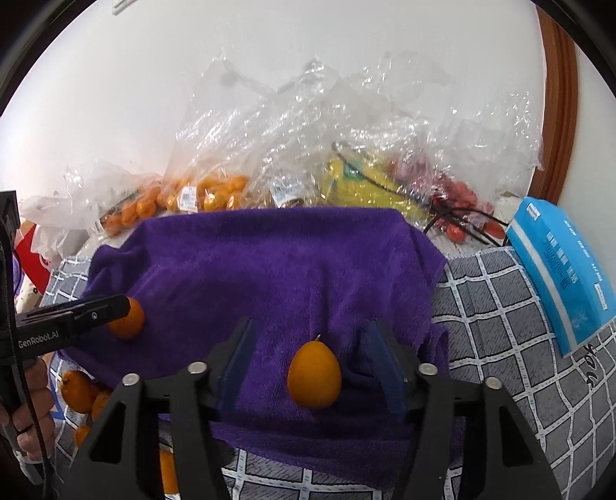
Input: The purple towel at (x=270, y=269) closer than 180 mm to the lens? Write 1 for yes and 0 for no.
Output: 0
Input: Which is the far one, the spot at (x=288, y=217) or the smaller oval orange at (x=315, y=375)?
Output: spot at (x=288, y=217)
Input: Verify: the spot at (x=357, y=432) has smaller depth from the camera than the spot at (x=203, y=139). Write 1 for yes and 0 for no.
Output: 1
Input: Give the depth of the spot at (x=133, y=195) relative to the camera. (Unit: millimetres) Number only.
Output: 323
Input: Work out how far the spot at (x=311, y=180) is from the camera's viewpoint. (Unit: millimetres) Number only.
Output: 266
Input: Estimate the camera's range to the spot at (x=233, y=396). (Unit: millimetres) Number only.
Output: 73
